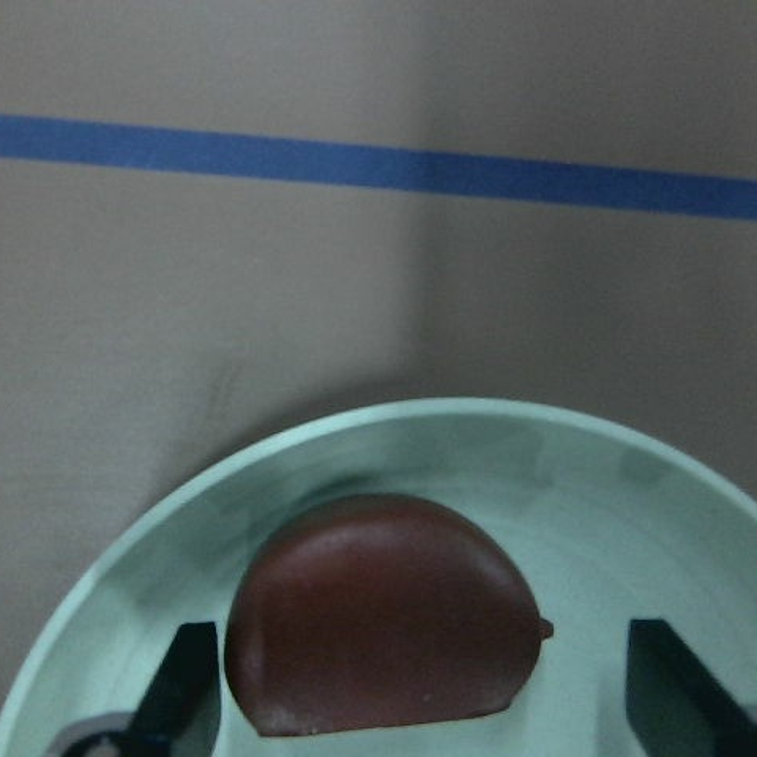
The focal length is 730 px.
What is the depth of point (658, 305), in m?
0.179
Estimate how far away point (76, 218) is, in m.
0.169
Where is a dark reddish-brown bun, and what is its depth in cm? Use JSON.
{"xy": [384, 614], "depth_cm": 13.8}
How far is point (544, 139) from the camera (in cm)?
17.6
